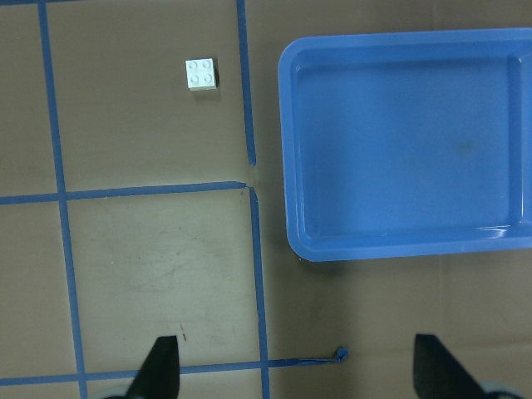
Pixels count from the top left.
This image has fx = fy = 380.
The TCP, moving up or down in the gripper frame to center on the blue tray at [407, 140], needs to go 98 mm up.
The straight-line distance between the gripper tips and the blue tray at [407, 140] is 389 mm.
